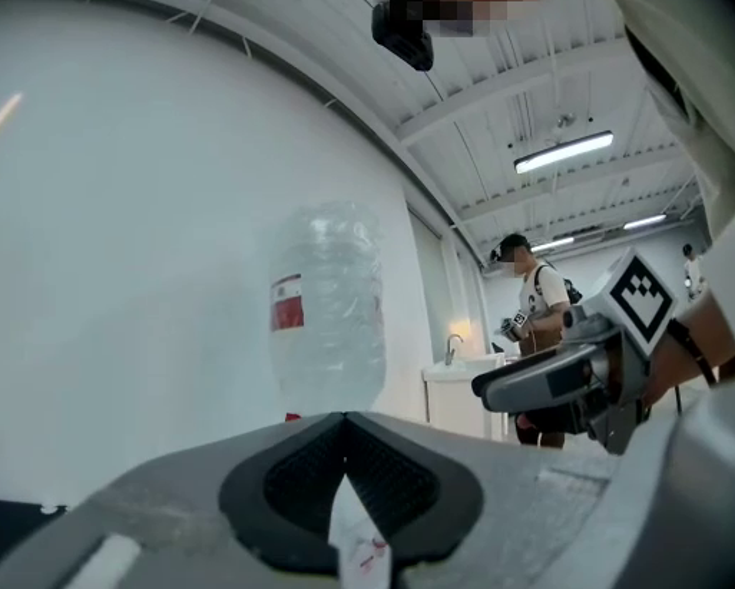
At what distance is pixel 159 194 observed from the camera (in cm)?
42.5

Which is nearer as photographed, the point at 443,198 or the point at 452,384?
the point at 452,384

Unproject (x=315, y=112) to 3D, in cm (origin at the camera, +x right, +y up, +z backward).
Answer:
(-29.7, 120.1, -115.7)

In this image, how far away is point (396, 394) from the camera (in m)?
1.120

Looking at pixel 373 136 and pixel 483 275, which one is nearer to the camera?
pixel 373 136

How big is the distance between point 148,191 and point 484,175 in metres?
3.051

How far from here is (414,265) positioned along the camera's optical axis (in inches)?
66.43

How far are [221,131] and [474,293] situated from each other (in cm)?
405.0

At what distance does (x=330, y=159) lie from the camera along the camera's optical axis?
114.2 cm

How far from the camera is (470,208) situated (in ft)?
9.739

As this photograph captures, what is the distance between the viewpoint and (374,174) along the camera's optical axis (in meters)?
1.564

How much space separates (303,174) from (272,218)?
13.78 inches

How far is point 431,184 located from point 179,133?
2278mm

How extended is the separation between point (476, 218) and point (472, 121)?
152.5cm

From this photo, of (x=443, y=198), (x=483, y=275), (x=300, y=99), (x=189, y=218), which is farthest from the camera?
(x=483, y=275)

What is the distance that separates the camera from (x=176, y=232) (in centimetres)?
46.0

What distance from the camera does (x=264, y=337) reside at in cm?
61.6

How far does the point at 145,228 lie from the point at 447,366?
184.8 cm

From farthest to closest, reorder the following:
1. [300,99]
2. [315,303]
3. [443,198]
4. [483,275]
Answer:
1. [483,275]
2. [443,198]
3. [300,99]
4. [315,303]

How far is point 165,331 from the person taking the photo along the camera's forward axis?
1.301 ft

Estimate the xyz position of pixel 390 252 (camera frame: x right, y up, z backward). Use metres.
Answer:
(0.152, 0.271, -1.413)

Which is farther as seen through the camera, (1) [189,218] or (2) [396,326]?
(2) [396,326]

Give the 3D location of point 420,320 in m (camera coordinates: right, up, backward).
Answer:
(0.381, -0.183, -1.551)
